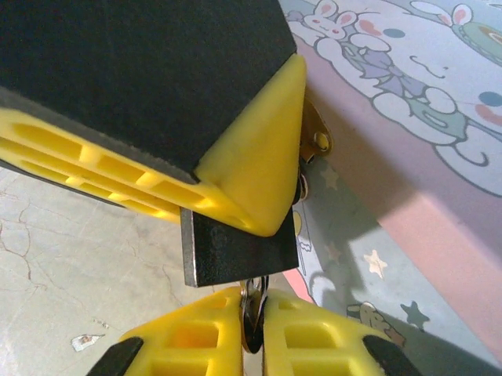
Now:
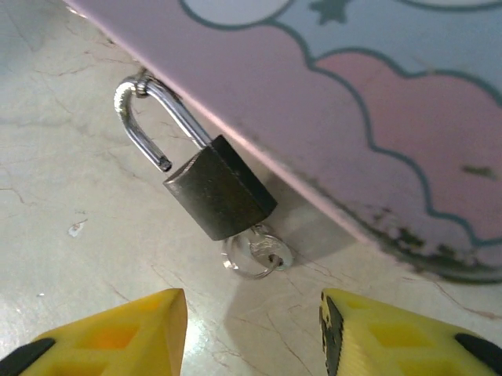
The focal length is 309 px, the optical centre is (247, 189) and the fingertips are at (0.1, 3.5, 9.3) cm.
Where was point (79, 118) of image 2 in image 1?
[143, 220]
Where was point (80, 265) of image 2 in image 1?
out of view
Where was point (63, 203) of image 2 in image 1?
[82, 302]
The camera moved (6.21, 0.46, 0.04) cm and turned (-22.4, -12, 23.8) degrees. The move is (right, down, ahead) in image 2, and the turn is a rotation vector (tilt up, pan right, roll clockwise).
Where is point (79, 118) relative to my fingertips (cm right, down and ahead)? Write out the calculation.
Same point in image 1: (143, 220)
Lens distortion: small
Corrected for the turn = (143, 220) rotated by (22.4, 12, -23.8) degrees = (205, 127)
Disparity in x = 205 - 79 = 126 px
Pixels from centre = 205 - 247 = -42 px
Depth = (focal length * move right - pixels from centre * move ahead) / disparity = (309 * 6.21 - (-42) * 0.04) / 126 = (1918.89 - (-1.68)) / 126 = 1920.57 / 126 = 15.2 cm
Right of the camera = (x - centre x) * depth / focal length = (79 - 247) * 15.2 / 309 = -8.3 cm
Down from the camera = (y - centre y) * depth / focal length = (118 - 189) * 15.2 / 309 = -3.5 cm
From the fingertips = (right, down, depth) - fingertips = (-8.3, -3.5, 15.2) - (0.1, 3.5, 9.3) = (-8.4, -7.0, 5.9) cm
If I closed now, would that point be between the fingertips? no
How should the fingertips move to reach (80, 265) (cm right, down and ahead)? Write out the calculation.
Same point in image 1: out of view, so can't triangulate
Estimated depth: about 13.7 cm
Right of the camera = (x - centre x) * depth / focal length = (80 - 247) * 13.7 / 309 = -7.4 cm
Down from the camera = (y - centre y) * depth / focal length = (265 - 189) * 13.7 / 309 = 3.4 cm
From the fingertips = (right, down, depth) - fingertips = (-7.4, 3.4, 13.7) - (0.1, 3.5, 9.3) = (-7.5, -0.1, 4.4) cm
If I closed now, would that point be between the fingertips? no
